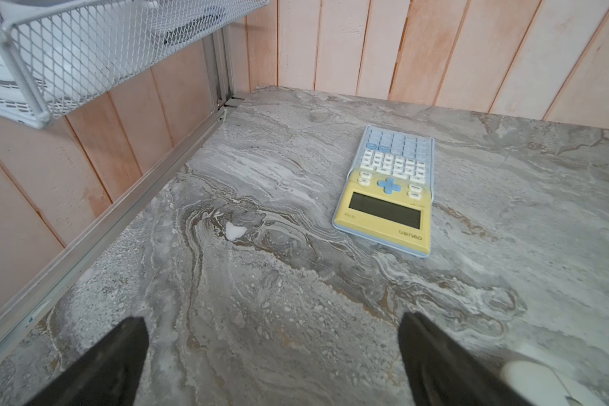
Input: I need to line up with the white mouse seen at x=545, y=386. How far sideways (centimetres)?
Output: right by 14.5
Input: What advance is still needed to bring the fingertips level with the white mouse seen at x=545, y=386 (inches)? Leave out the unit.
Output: 0.6
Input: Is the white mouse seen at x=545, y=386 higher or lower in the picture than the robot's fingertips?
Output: lower
